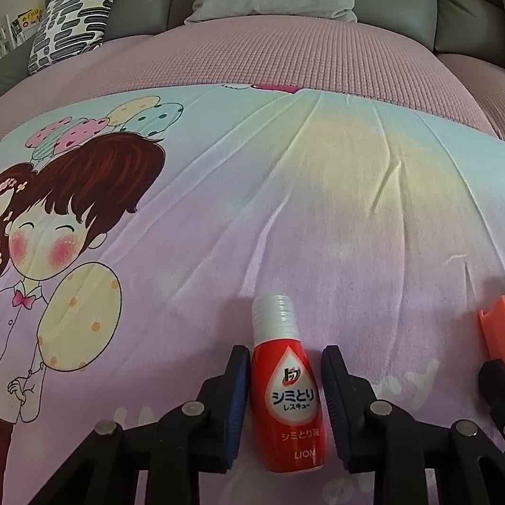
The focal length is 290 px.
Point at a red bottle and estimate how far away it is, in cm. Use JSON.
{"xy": [285, 404], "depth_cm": 9.8}
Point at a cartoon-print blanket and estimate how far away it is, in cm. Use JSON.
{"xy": [90, 278], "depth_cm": 13.9}
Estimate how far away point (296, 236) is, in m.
0.149
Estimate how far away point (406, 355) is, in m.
0.121
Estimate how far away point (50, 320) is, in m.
0.128
